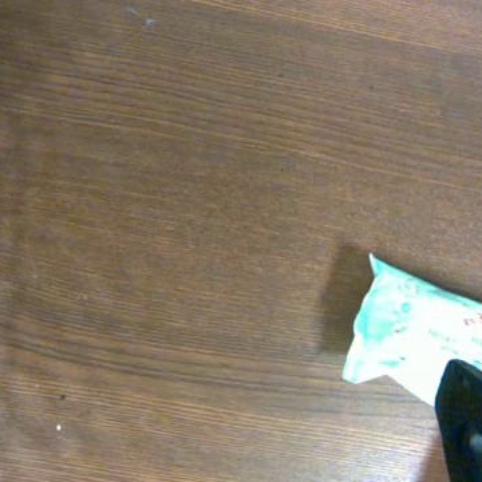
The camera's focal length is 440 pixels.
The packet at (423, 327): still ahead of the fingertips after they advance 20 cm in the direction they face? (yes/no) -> No.
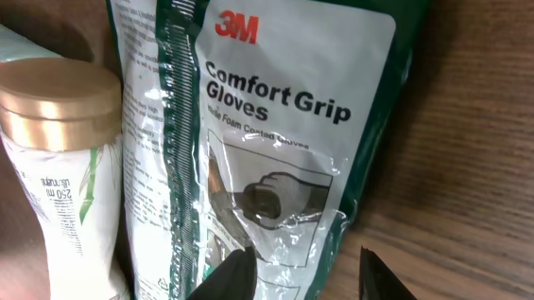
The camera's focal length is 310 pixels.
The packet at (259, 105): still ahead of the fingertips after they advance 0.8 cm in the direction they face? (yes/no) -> Yes.
